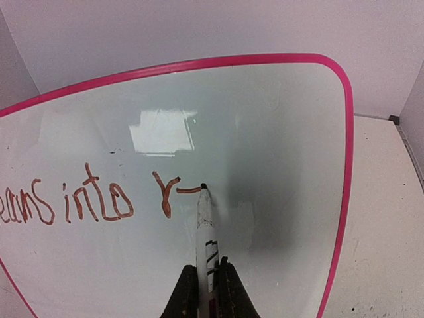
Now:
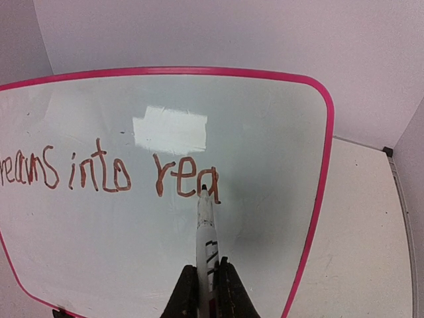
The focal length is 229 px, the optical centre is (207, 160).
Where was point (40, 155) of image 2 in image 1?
[29, 190]
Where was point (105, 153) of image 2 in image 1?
[97, 179]
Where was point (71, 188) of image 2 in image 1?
[69, 221]
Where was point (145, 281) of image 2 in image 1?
hidden
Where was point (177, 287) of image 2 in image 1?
on the gripper
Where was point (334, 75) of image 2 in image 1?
[329, 49]
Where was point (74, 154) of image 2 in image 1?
[64, 184]
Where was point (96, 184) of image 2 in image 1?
[95, 214]
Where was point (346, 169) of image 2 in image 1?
[357, 145]
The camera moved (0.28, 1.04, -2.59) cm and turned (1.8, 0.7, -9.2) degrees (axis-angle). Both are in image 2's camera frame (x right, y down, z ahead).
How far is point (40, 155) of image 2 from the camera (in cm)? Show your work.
In image 1: (29, 190)
Lens distortion: too large to triangulate
Estimated depth ≈ 17.5 cm
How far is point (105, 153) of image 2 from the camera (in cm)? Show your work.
In image 1: (97, 179)
Lens distortion: too large to triangulate
Estimated depth ≈ 17.0 cm
